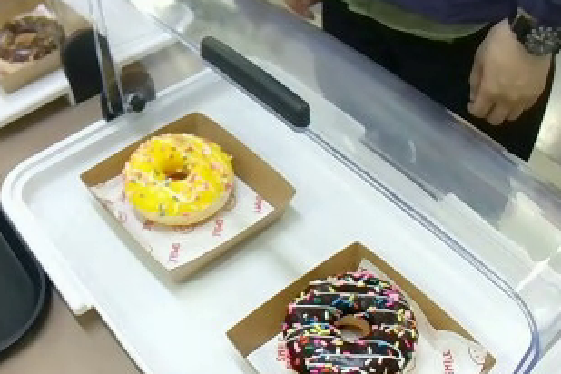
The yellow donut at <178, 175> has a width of 9.4 cm.
